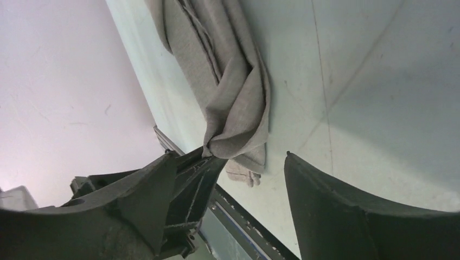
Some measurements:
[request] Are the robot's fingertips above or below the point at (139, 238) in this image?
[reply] above
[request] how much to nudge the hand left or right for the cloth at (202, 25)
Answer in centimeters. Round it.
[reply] 3 to the left
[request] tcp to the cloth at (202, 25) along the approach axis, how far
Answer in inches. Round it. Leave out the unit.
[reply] 6
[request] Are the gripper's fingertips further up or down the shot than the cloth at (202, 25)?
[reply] down
